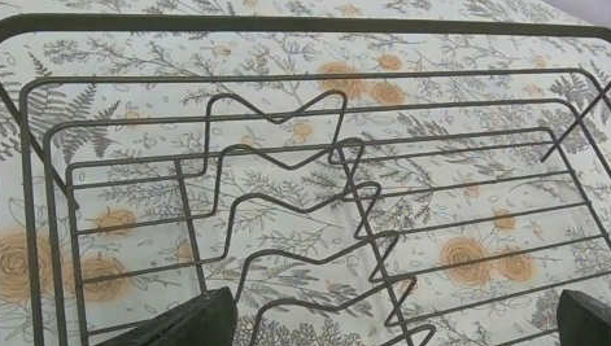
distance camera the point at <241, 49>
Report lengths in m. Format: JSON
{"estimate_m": 0.470}

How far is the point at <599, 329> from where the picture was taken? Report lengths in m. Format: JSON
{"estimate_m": 0.106}

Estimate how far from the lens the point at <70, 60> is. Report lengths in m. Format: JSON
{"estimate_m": 0.431}

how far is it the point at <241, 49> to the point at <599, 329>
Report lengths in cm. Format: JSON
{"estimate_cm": 40.1}

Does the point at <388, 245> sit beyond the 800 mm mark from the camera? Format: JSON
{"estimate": false}

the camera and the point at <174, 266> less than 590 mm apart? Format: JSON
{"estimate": true}

